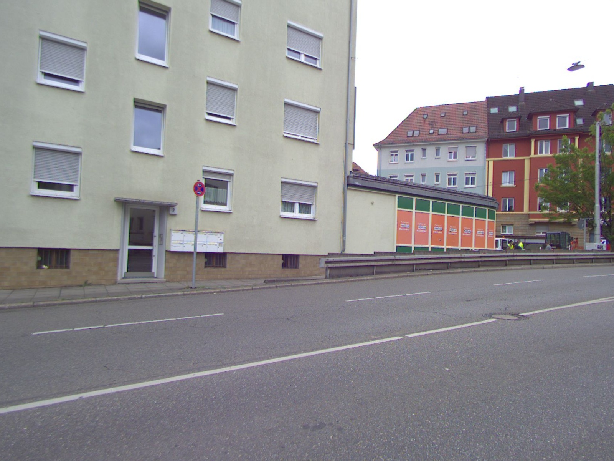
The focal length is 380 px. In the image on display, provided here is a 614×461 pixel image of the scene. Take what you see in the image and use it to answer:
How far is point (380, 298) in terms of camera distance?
8.87 m

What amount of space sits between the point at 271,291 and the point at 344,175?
7206 mm

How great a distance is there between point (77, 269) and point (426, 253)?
12429 mm

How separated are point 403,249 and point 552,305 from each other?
9632 millimetres

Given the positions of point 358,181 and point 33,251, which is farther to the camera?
point 358,181

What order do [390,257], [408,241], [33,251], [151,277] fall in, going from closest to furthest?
[33,251], [151,277], [390,257], [408,241]

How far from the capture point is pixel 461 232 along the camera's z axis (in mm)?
19874

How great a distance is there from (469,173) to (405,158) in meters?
8.54

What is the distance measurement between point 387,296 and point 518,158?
46.0m

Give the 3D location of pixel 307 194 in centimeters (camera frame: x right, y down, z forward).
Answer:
(4, -137, 1493)

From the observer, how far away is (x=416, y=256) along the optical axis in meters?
15.3

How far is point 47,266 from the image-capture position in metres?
10.3

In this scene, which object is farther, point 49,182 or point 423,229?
point 423,229

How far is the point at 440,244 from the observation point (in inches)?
745

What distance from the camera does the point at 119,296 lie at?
920cm

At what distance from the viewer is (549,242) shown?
952 inches

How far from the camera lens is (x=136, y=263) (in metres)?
13.2

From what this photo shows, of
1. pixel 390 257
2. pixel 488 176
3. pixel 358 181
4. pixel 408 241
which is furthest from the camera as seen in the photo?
pixel 488 176

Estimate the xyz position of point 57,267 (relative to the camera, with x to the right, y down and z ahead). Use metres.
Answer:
(-6.86, 0.99, 10.46)

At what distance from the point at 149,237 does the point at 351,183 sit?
821 cm

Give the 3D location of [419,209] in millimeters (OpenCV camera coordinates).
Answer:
(5407, -958, 18118)

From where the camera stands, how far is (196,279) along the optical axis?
1202 centimetres

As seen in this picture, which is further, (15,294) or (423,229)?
(423,229)
